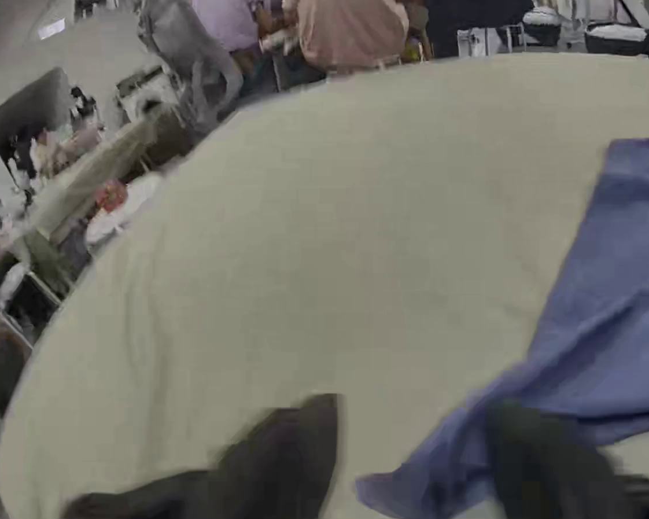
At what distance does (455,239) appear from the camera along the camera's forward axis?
0.27 meters

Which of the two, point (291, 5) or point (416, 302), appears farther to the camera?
point (291, 5)

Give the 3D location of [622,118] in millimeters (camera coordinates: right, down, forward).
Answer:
(427, -222, 318)

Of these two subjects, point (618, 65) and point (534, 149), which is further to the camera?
point (618, 65)

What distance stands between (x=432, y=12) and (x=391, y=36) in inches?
26.97

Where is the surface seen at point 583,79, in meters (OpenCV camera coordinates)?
(0.499, -0.381, 0.454)

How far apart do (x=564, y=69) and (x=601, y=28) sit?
2413mm

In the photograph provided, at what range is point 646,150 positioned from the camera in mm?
243

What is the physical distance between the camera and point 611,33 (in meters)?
1.48

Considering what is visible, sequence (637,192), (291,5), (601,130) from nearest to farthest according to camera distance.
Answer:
(637,192)
(601,130)
(291,5)

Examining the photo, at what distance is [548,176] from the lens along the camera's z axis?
11.17 inches

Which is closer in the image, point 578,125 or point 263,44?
point 578,125

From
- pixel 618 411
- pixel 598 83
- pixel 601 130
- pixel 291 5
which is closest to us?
pixel 618 411

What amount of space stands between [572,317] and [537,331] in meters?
0.03

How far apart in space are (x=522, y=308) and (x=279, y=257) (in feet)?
0.78

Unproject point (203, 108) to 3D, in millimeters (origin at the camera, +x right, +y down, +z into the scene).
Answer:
(-593, -682, 1397)

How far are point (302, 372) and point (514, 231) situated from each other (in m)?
0.21

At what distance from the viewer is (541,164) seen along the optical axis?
0.989 feet

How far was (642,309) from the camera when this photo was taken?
5.92 inches

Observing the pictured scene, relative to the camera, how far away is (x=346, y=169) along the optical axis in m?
0.43

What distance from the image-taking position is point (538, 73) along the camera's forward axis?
1.734 feet

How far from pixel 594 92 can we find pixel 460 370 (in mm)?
588

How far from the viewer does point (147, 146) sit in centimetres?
160.0
